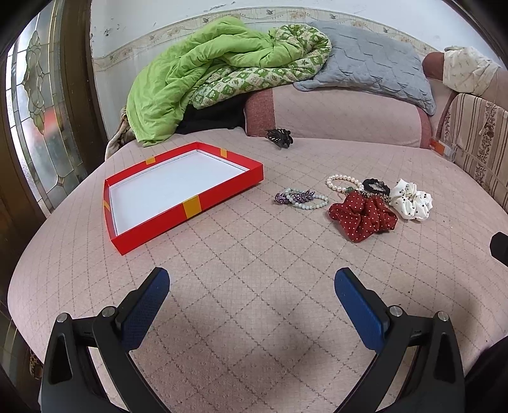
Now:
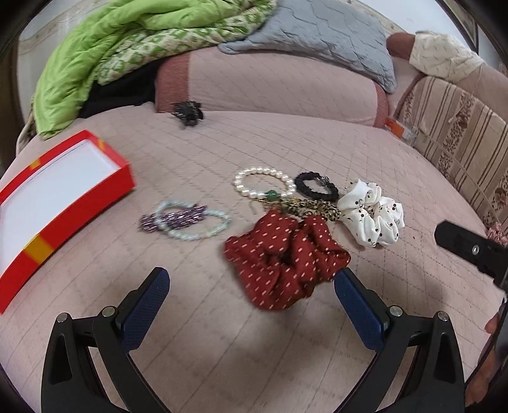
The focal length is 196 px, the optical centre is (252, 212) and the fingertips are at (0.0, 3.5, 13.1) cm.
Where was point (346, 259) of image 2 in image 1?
[394, 218]
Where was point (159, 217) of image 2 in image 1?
[288, 194]
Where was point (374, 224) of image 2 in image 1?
[412, 204]
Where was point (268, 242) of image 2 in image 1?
[353, 205]
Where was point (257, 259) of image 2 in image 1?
[348, 212]
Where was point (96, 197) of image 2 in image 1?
[237, 183]
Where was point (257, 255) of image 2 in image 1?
[348, 211]
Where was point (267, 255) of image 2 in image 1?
[353, 212]
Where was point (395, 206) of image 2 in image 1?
[425, 195]
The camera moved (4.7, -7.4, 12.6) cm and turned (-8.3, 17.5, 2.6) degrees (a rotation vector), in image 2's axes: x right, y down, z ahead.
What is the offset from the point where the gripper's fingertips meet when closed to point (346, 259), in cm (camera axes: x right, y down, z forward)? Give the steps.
In image 1: (394, 218)
Lens distortion: large, but it mostly cancels out here
Corrected for the turn = (394, 218) rotated by (8.3, -17.5, -2.6) degrees = (317, 186)
Shift in y = 186 - 259 = -73 px
Pixels from centre = 186 - 212 = -26 px
Depth = (focal length * move down - pixels from centre * move ahead) / shift = (196 * (-7.4) - (-26) * 12.6) / (-73) = (-1450.4 - (-327.6)) / (-73) = -1122.8 / (-73) = 15.4 cm
Right of the camera ≈ 8.3 cm
Down from the camera ≈ 4.1 cm
From the fingertips = (right, down, depth) - fingertips = (8.3, 4.1, 15.4) - (0.0, 3.5, 13.1) = (8.3, 0.6, 2.3) cm
Between the fingers? no
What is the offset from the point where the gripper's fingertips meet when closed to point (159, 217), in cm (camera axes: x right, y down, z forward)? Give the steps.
In image 1: (288, 194)
Lens distortion: too large to triangulate
Estimated depth ≈ 16.8 cm
Right of the camera ≈ -8.7 cm
Down from the camera ≈ 0.4 cm
From the fingertips = (right, down, depth) - fingertips = (-8.7, 0.4, 16.8) - (0.0, 3.5, 13.1) = (-8.7, -3.1, 3.7) cm
Between the fingers? no
